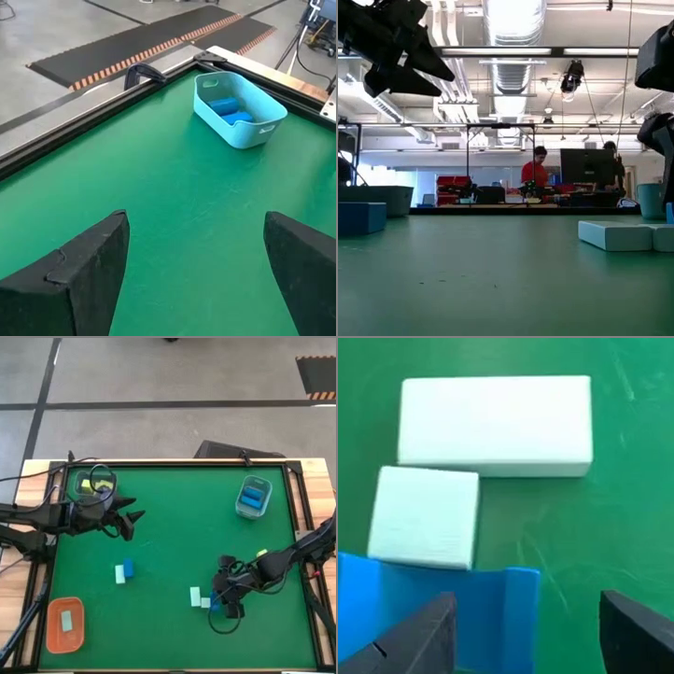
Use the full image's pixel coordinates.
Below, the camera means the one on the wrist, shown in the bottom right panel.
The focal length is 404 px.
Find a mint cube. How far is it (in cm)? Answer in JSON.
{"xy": [423, 518], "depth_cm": 12.4}
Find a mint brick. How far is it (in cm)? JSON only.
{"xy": [494, 424], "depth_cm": 12.9}
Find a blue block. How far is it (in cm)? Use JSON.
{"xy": [382, 594], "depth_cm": 12.0}
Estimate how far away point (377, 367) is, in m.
0.147
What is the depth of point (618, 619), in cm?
9.2
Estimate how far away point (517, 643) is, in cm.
11.4
